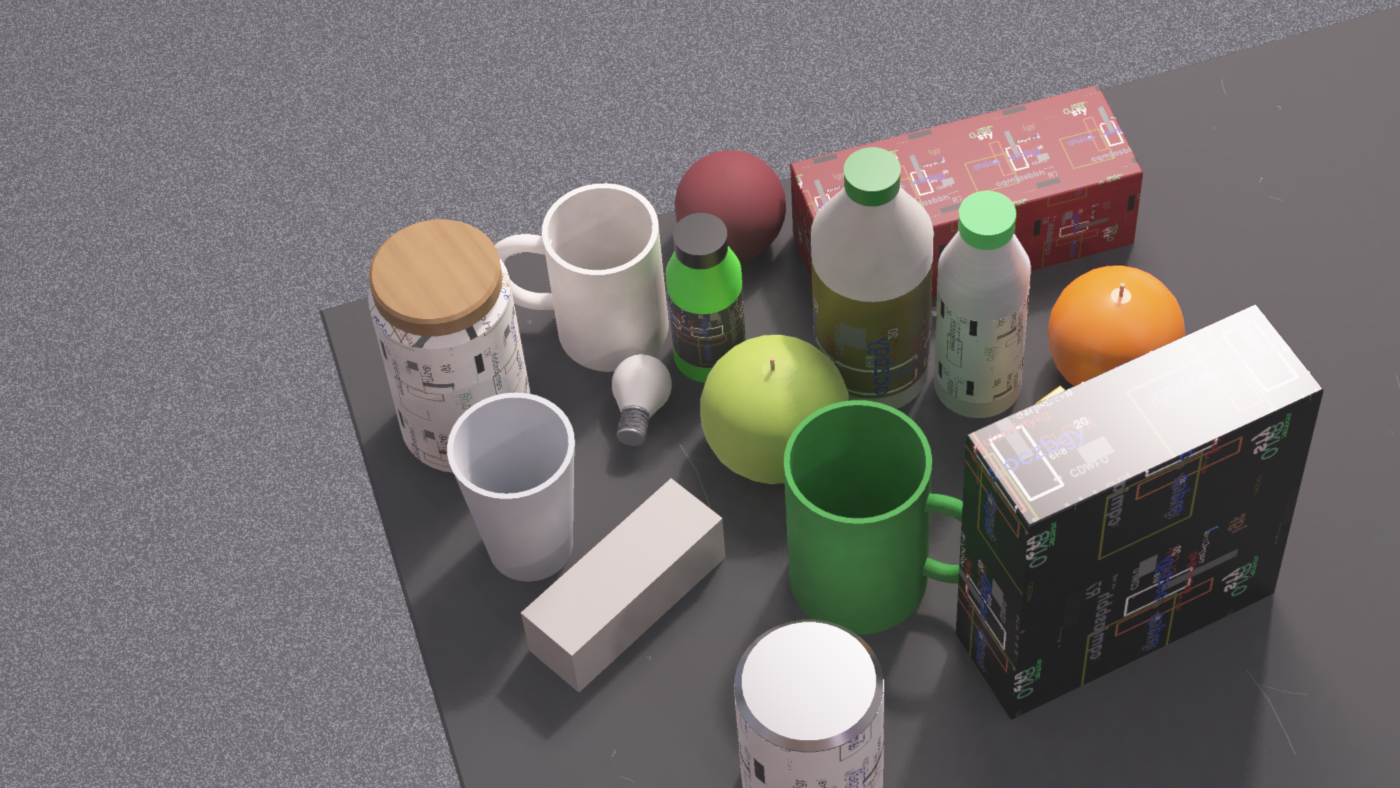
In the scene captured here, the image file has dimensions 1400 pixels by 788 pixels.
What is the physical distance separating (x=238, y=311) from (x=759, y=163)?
1.281m

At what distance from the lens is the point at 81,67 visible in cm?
294.0

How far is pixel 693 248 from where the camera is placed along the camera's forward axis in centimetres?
145.5

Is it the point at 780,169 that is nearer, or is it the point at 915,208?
the point at 915,208

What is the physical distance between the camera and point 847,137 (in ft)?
9.260

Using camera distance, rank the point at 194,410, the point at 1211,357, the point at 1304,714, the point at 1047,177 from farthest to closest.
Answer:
the point at 194,410
the point at 1047,177
the point at 1304,714
the point at 1211,357

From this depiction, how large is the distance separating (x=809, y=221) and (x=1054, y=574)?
32.3 cm

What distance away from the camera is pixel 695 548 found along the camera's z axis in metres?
1.434

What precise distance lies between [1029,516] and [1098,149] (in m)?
0.362

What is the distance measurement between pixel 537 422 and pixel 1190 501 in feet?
1.167

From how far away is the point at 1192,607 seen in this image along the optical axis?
1.402m

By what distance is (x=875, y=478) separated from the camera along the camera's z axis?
4.733 ft

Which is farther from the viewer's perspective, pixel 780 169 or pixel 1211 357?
pixel 780 169

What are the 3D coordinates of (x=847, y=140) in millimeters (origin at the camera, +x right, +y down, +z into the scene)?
(158, -271, 2820)

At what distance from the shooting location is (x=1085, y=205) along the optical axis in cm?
153.7

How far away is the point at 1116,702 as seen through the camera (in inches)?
55.37

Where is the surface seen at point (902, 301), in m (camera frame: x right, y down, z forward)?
(0.111, -0.051, 1.441)
